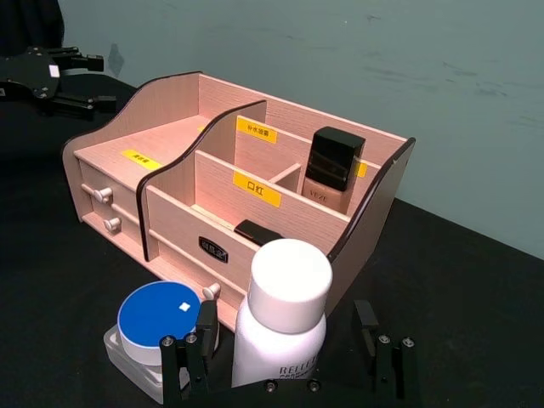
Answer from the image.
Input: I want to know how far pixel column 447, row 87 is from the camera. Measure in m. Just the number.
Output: 0.407
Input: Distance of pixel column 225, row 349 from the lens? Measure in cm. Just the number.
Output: 26.4
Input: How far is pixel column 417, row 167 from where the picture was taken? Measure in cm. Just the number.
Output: 46.7
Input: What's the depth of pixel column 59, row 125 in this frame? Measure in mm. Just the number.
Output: 566
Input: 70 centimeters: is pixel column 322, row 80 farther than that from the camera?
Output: No
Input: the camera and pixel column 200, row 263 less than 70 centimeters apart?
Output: Yes
